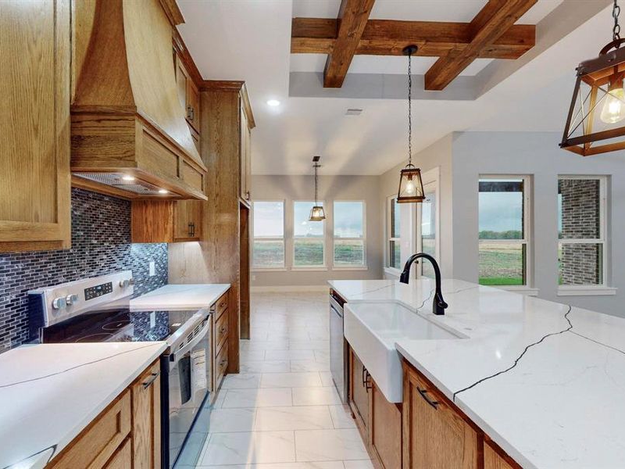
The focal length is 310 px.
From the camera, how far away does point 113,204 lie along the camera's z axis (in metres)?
2.18

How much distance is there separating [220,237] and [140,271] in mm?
735

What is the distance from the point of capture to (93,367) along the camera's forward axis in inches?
45.7

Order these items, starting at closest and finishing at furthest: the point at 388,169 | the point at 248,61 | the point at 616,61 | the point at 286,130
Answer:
the point at 616,61
the point at 248,61
the point at 286,130
the point at 388,169

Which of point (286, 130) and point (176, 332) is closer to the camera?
point (176, 332)

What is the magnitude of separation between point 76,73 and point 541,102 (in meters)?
4.44

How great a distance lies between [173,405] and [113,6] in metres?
1.82

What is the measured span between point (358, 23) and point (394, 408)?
2.33 meters

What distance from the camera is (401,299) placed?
2.18 meters

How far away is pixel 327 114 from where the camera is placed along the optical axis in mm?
3559

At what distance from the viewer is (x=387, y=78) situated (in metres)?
3.14

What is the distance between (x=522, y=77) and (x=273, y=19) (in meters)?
2.21

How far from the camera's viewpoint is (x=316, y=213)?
6.19m

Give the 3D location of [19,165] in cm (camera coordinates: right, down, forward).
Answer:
(-86, -20, 92)

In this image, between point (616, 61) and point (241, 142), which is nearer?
point (616, 61)

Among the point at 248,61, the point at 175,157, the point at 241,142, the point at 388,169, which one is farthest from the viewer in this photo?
the point at 388,169

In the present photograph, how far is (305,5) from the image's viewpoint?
7.15 feet

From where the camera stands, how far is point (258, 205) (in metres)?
7.50

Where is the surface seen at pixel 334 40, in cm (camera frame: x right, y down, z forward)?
(17, -145, 233)

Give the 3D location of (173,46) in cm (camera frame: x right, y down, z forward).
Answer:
(-93, -125, 208)

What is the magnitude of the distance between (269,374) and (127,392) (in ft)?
7.09

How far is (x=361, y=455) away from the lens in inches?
77.6

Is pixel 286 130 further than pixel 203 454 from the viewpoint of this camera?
Yes
